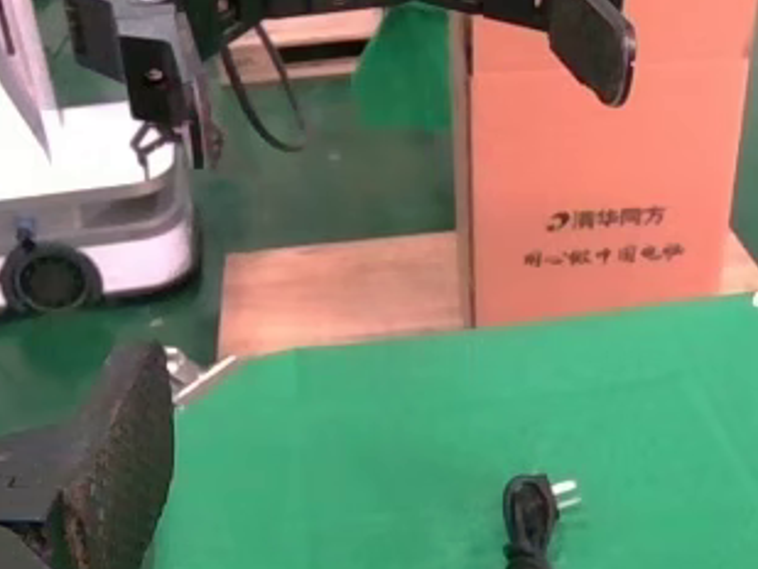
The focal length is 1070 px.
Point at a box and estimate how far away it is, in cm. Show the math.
Position in the image: (592, 182)
Edges: (454, 120), (741, 110)
Size in pixels = √((741 - 454)² + (120 - 110)²) = 287 px
Physical size ≈ 37.9 cm
Depth = focal length · physical size / size in pixels = 1070 · 37.9 / 287 = 141.3 cm
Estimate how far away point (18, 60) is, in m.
1.859
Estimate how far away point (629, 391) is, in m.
0.902
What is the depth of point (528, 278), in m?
1.489
